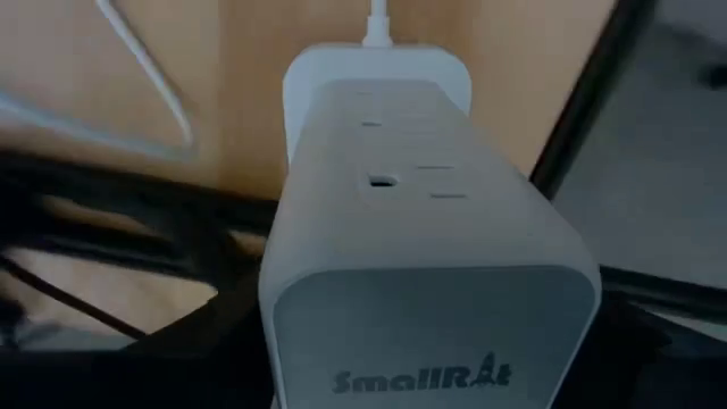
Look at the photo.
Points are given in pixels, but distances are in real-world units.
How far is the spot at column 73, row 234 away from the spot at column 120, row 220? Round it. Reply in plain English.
The vector from the spot at column 73, row 234 to the spot at column 120, row 220 has a length of 4 cm.
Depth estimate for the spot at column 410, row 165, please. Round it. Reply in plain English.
Measured from the camera, the spot at column 410, row 165 is 9 cm away.
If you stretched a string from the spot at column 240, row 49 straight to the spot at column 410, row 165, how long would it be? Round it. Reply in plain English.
A string stretched from the spot at column 240, row 49 to the spot at column 410, row 165 would measure 17 cm.
